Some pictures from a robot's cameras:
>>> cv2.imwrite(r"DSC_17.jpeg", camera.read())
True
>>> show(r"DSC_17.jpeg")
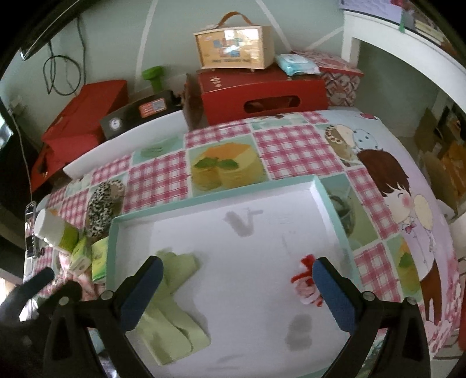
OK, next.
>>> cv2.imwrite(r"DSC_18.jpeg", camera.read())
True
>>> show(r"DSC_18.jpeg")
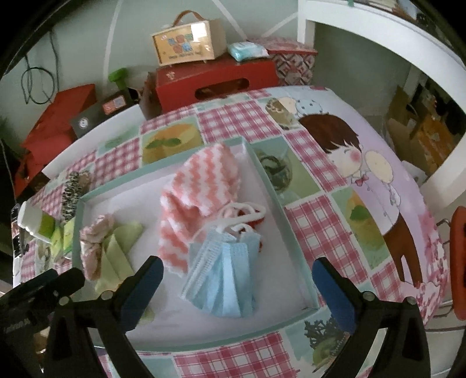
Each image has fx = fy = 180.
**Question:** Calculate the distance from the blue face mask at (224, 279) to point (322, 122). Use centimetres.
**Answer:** 30.3 centimetres.

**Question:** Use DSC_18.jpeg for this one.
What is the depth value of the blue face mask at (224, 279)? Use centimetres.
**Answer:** 14.4 centimetres.

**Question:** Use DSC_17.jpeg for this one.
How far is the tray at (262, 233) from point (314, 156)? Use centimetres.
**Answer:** 15.9 centimetres.

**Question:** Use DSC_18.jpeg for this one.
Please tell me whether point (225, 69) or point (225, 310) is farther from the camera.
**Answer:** Point (225, 69).

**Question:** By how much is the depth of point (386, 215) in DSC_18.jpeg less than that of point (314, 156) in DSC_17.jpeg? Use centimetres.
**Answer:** 8.3 centimetres.

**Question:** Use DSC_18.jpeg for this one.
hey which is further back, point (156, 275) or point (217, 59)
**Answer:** Point (217, 59).

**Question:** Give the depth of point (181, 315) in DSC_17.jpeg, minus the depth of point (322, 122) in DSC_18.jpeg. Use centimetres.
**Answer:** -11.1 centimetres.

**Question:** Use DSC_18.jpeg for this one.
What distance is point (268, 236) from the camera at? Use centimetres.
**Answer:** 19.6 centimetres.

